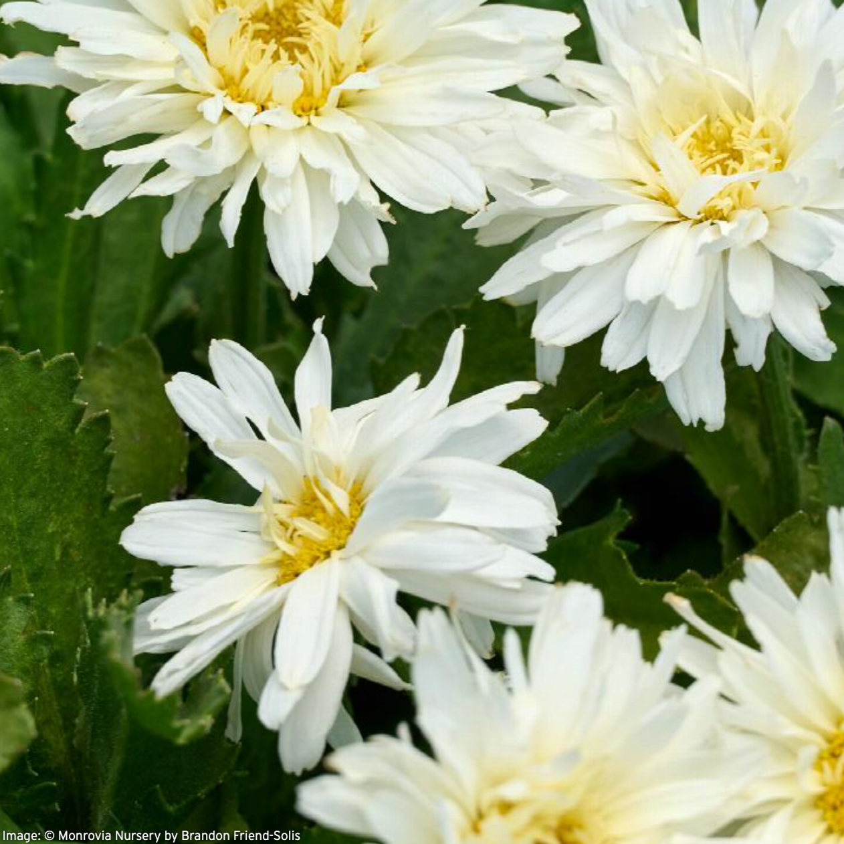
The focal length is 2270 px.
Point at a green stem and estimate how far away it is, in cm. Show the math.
Position in the image: (782, 429)
Edge pixels: (774, 338), (789, 514)
Span in the image = sqrt((789 - 774)**2 + (514 - 338)**2) = 177 px
Real span ~ 3.6 cm
Distance from the camera = focal length * real span / span in the image = 2270 * 3.6 / 177 = 46.2 cm
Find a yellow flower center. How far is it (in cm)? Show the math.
Position in the image: (730, 155)
Edge pixels: (663, 200), (784, 122)
Span in the image = sqrt((784 - 663)**2 + (200 - 122)**2) = 144 px
Real span ~ 2.8 cm
Distance from the camera = focal length * real span / span in the image = 2270 * 2.8 / 144 = 44.1 cm
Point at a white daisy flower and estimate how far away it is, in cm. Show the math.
Position in the image: (338, 534)
Edge pixels: (138, 641), (544, 422)
Span in the image = sqrt((544 - 138)**2 + (641 - 422)**2) = 461 px
Real span ~ 8.0 cm
Distance from the camera = focal length * real span / span in the image = 2270 * 8.0 / 461 = 39.4 cm
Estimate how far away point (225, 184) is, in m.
0.439
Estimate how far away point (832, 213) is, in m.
0.422
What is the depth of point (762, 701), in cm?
37.5
